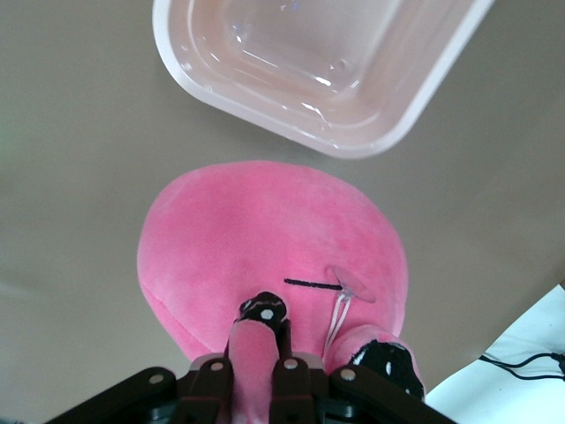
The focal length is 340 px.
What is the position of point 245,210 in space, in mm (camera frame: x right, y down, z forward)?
(-23, -2, 200)

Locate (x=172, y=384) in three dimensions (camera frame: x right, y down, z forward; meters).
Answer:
(-0.036, 0.056, 0.110)

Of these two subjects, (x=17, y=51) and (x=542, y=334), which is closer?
(x=17, y=51)

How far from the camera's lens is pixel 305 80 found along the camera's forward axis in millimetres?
424

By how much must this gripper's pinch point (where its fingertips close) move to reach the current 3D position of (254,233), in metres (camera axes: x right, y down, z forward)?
(-0.006, -0.049, 0.026)

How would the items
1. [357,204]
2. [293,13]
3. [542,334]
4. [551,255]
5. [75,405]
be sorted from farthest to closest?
[75,405] > [542,334] > [551,255] > [293,13] > [357,204]

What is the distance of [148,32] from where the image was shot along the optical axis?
408 mm

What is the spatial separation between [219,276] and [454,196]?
1.433 ft

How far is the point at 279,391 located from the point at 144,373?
45 millimetres

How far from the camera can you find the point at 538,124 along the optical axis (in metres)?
0.441

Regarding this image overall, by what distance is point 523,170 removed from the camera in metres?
0.475

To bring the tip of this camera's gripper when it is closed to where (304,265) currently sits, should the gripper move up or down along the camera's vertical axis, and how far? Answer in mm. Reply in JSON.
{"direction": "up", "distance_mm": 33}

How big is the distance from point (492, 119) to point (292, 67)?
267mm

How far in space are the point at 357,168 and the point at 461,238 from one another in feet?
0.687

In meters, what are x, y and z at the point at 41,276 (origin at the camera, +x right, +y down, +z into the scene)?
(-0.448, 0.115, 0.624)

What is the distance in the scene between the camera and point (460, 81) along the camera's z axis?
42.0 cm

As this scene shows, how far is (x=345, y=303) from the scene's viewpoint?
16.8 centimetres

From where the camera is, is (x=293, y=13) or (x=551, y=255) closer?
(x=293, y=13)

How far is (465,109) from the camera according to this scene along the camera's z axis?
0.437 meters

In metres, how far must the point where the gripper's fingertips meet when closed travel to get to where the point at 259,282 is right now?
0.026

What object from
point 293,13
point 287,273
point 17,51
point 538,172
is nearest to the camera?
point 287,273

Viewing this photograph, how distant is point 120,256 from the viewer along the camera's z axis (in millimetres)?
591

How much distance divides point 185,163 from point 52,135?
192 millimetres

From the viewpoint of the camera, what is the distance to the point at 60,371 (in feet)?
2.543

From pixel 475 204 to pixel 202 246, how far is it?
0.459 m

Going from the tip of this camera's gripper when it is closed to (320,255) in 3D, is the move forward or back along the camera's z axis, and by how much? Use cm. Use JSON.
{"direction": "forward", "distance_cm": 1.9}

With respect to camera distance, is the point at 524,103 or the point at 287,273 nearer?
the point at 287,273
